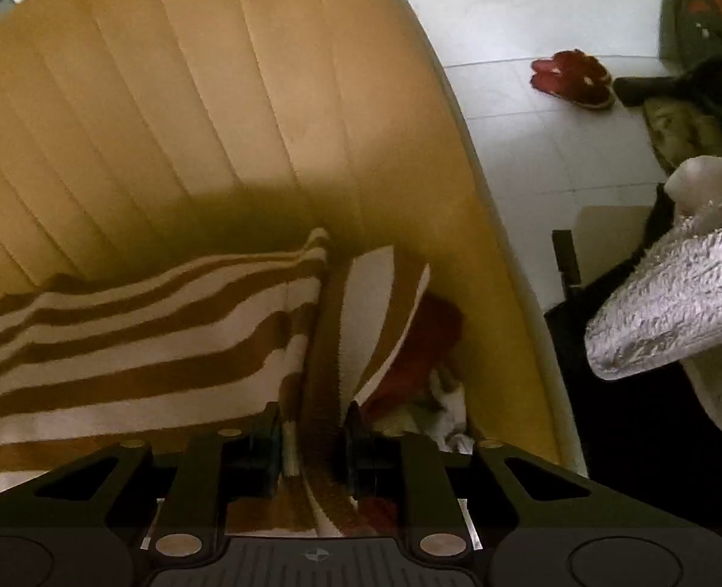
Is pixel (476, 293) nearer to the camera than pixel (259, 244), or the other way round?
pixel (476, 293)
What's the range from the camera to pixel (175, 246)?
290 mm
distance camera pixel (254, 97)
211 mm
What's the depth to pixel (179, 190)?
257 mm
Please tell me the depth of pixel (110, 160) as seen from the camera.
247 mm
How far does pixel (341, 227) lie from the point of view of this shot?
245 mm
